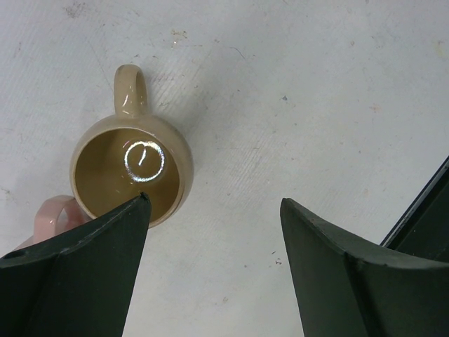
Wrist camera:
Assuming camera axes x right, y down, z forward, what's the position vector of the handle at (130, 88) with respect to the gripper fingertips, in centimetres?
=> (-6.6, -8.1, 5.9)
